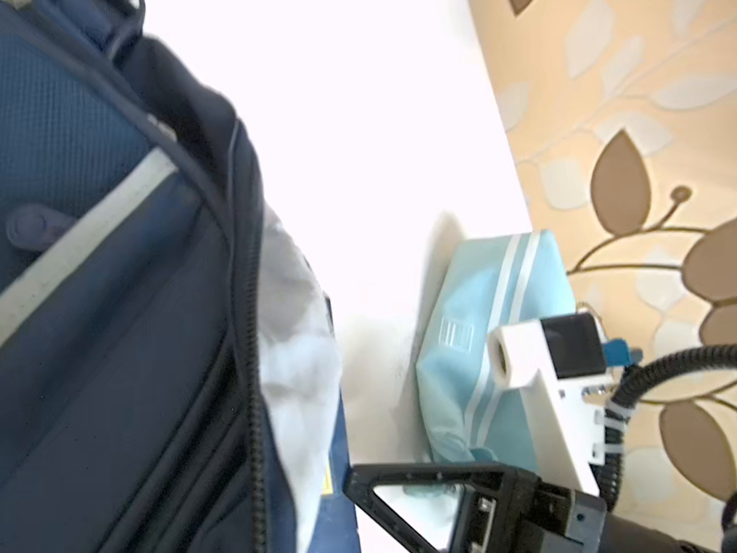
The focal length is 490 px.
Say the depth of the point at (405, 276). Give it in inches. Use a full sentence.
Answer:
From where the picture was taken, the point at (405, 276) is about 17.0in away.
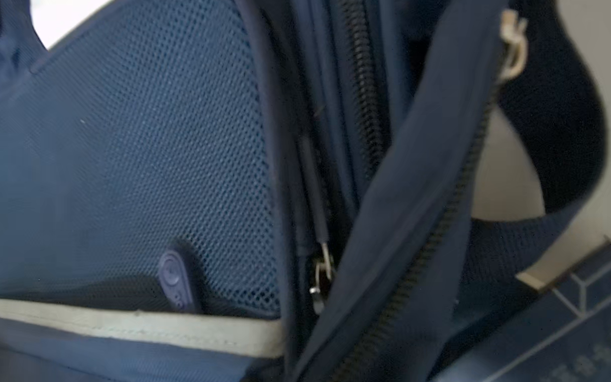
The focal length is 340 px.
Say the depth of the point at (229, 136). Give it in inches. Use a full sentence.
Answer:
From where the picture was taken, the point at (229, 136) is about 3.7in away.
